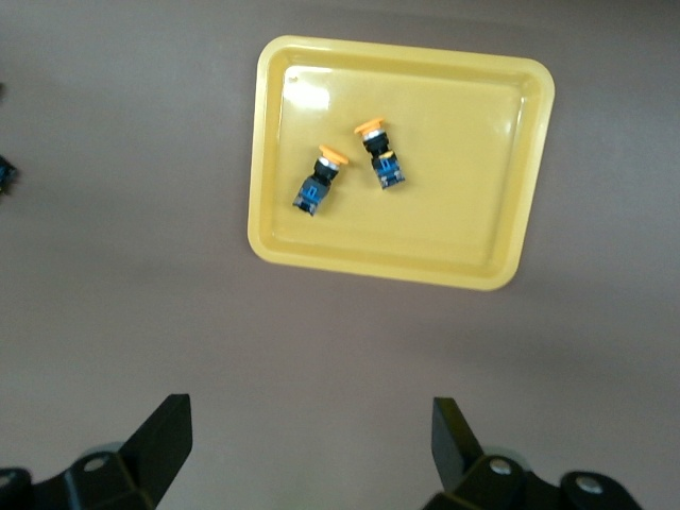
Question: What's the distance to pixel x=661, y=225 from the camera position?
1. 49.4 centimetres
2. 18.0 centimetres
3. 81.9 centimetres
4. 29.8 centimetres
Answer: 1

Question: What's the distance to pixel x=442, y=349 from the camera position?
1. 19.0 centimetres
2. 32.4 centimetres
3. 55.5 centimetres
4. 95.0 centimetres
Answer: 3

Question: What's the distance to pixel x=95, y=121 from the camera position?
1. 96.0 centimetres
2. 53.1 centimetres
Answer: 2

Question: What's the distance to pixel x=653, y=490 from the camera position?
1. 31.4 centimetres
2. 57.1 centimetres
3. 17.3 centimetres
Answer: 2

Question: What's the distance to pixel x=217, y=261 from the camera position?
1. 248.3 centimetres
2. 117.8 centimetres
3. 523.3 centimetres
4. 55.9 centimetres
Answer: 4

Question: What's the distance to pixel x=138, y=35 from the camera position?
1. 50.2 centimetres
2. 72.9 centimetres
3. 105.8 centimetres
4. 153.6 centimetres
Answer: 1

